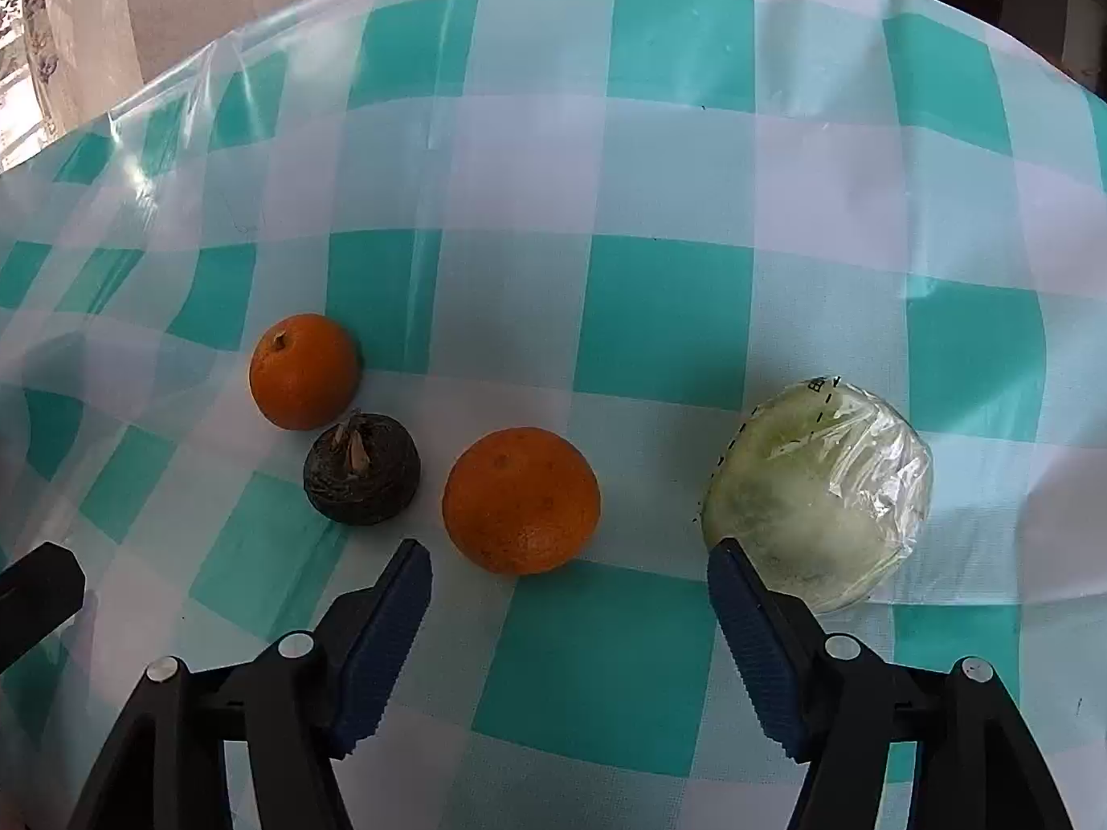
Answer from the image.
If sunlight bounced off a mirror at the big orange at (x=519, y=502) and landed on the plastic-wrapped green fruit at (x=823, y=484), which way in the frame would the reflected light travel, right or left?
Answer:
right
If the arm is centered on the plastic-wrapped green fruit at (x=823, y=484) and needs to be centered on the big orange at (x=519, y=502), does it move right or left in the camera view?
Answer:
left
